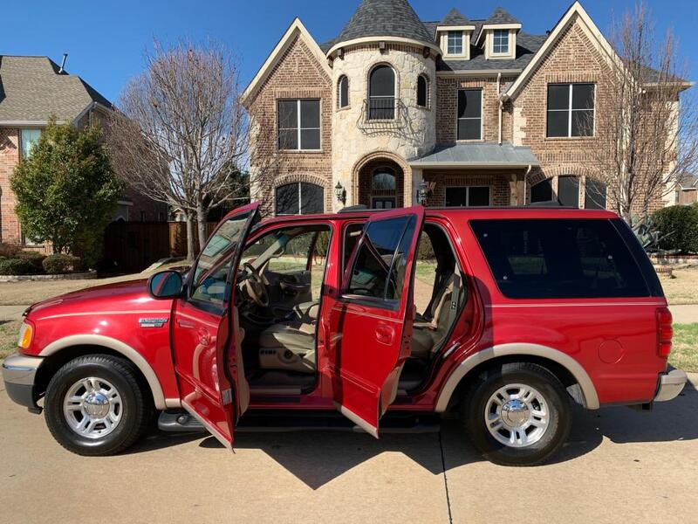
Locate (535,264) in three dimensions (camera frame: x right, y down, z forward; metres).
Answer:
(1.32, 0.02, 3.45)

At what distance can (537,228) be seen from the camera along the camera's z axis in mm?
3510

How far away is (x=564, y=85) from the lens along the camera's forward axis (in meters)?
17.8

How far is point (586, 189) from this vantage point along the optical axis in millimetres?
17844

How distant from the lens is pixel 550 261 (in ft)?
11.4

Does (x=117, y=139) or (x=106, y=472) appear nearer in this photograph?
(x=106, y=472)

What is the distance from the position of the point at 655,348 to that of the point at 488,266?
1.22 m

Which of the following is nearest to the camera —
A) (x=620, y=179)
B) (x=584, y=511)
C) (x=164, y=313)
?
(x=584, y=511)

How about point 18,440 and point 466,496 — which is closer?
point 466,496

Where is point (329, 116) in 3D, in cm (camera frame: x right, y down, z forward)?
(-75, -552, 1852)

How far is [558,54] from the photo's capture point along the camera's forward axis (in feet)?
58.0

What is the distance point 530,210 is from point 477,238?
0.46m

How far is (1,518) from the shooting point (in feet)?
9.20

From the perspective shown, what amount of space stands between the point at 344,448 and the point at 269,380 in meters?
0.77

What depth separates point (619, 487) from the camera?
10.2 feet

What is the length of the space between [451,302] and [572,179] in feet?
53.6

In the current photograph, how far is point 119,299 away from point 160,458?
118 centimetres

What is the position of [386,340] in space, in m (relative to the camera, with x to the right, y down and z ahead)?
(0.22, 0.47, 2.95)

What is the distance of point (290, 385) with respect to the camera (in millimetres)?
3578

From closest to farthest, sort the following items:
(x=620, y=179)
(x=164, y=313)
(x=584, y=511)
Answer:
1. (x=584, y=511)
2. (x=164, y=313)
3. (x=620, y=179)

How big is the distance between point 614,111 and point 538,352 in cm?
1411

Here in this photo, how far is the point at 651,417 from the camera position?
4312 mm
